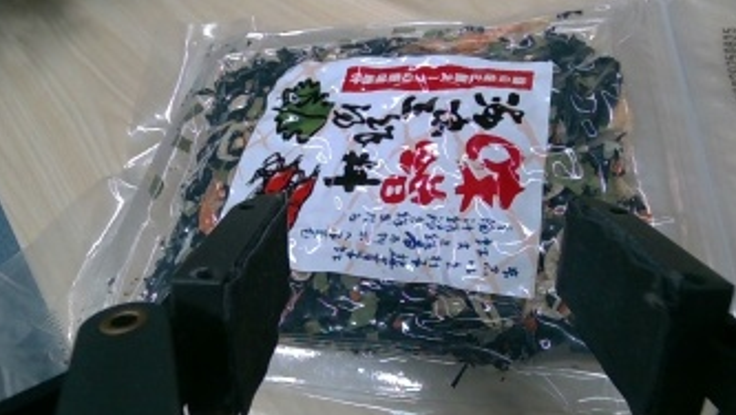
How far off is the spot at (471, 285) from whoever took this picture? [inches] 5.7
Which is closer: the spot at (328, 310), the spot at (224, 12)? spot at (328, 310)
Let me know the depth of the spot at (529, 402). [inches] 5.5
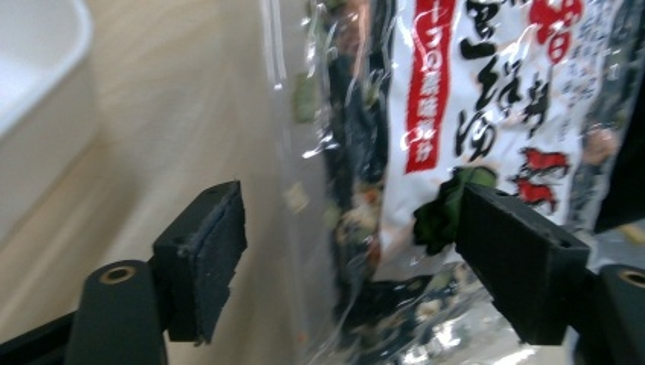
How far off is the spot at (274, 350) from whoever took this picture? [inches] 4.9
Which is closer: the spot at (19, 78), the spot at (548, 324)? spot at (548, 324)
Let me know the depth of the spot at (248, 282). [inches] 5.2
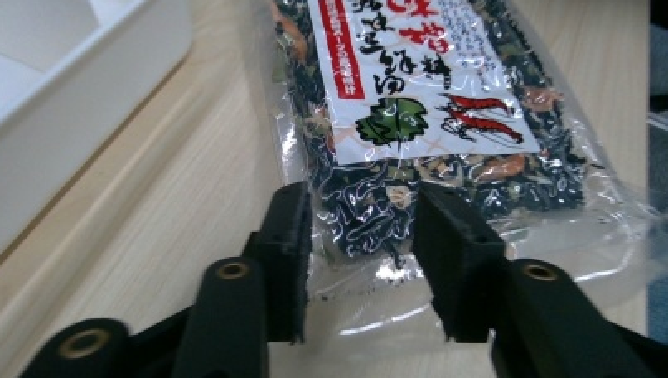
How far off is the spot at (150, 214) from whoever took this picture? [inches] 5.9
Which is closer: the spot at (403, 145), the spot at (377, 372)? spot at (377, 372)
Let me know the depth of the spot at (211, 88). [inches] 7.3
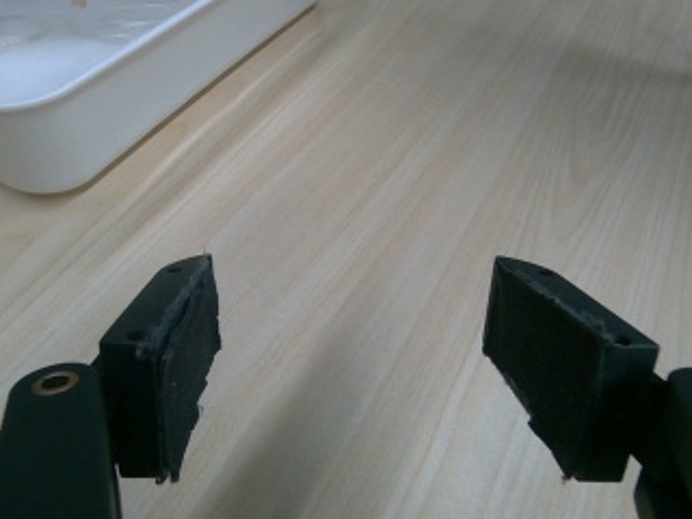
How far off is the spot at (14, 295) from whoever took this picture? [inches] 6.0
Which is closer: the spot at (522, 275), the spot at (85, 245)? spot at (522, 275)
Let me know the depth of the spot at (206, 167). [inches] 7.8
